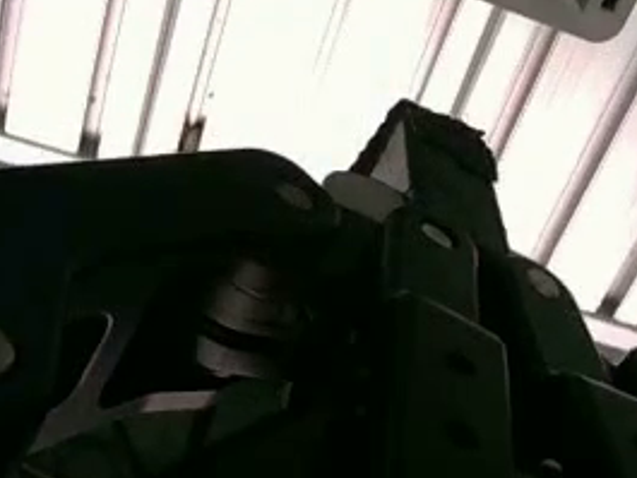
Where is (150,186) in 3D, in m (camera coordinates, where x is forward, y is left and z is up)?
(0.102, 0.018, 0.006)

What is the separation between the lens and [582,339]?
0.393ft

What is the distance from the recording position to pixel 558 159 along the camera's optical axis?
0.392 m

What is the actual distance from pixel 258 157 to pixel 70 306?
3.4 cm

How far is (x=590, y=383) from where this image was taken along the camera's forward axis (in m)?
0.102

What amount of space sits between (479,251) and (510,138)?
26.6 cm

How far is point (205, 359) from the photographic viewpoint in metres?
0.108

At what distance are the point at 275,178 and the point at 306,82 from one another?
0.905 ft

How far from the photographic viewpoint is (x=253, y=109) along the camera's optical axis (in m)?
0.392

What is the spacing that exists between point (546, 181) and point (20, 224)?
1.094 ft

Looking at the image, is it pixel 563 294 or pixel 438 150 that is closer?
pixel 563 294

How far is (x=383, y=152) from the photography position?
0.533 ft

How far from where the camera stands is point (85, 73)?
0.389 meters

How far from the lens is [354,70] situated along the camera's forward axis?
37.9 cm

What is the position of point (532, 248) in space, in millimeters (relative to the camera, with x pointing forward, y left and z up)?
(416, -94, -4)

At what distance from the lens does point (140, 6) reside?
37.2 centimetres

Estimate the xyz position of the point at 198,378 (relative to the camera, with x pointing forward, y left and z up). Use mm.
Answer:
(108, 13, -16)

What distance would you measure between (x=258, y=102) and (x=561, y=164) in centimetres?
12.8
